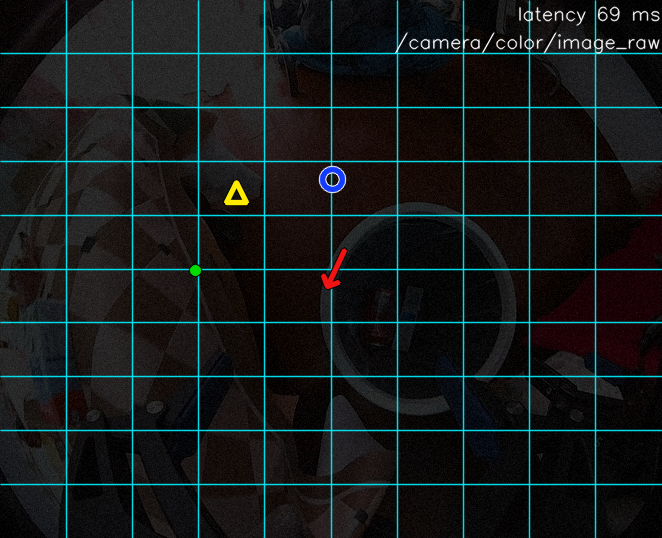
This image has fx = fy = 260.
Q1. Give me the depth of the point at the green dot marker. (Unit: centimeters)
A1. 22.2

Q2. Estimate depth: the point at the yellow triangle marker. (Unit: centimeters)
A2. 52.0

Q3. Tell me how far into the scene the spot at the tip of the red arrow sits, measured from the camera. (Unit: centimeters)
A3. 26.5

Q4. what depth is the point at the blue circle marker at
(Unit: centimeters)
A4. 57.6

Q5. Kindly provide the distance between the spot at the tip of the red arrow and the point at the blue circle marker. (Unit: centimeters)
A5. 39.9

